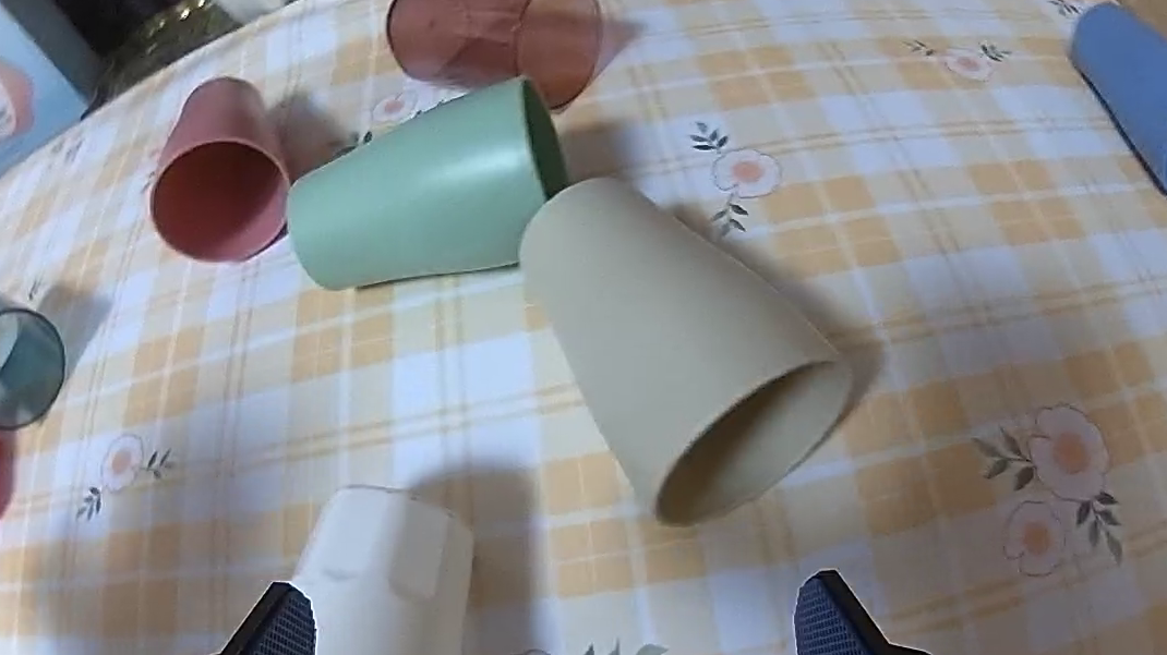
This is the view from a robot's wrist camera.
| the beige plastic cup seen at (x=701, y=373) end-to-end length | 11.9 centimetres |
| the green cup seen at (x=441, y=195) depth | 22.9 centimetres |
| spatial distance the beige plastic cup seen at (x=701, y=373) to the green cup seen at (x=441, y=195) | 11.9 centimetres |
| the beige plastic cup seen at (x=701, y=373) grip opening | 6.2 centimetres |
